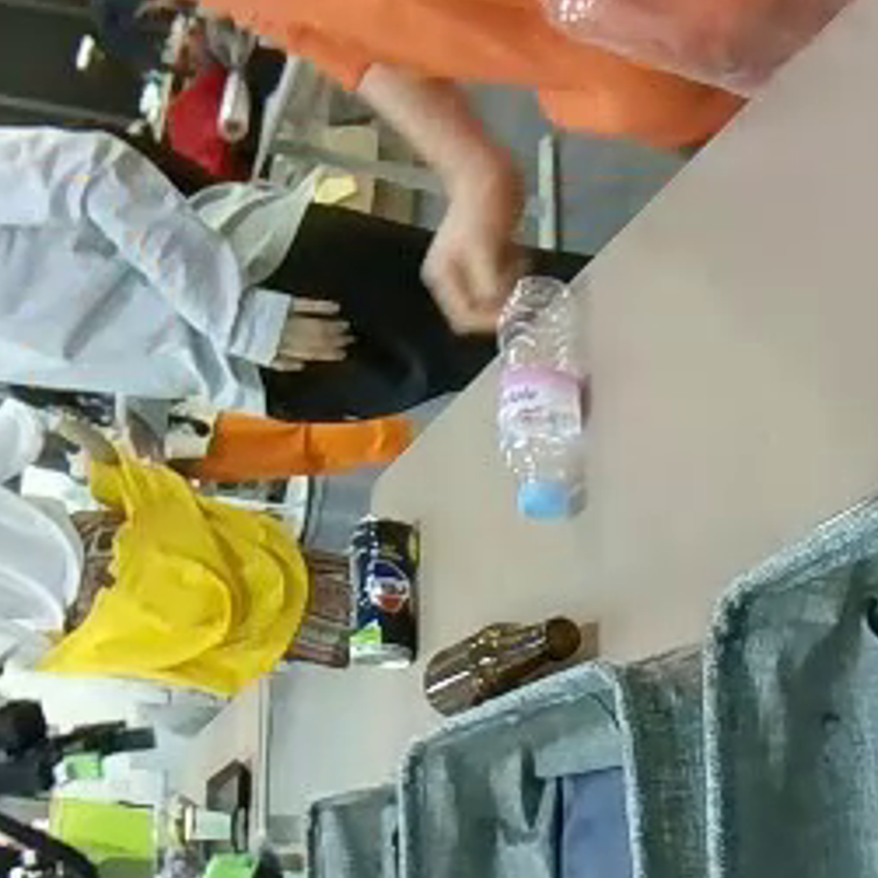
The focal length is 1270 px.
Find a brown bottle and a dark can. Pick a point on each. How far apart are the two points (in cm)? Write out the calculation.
Brown bottle: at (505, 652), depth ≈ 82.1 cm
Dark can: at (379, 561), depth ≈ 115.1 cm
Gap across the image ≈ 15.0 cm
Depth gap = 115.1 - 82.1 = 33.0 cm
Total distance = √(gap across the image² + depth gap²) = √(15.0² + 33.0²) = 36.2 cm
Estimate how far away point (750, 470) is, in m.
0.65
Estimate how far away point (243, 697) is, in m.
2.59
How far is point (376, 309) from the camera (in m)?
1.45
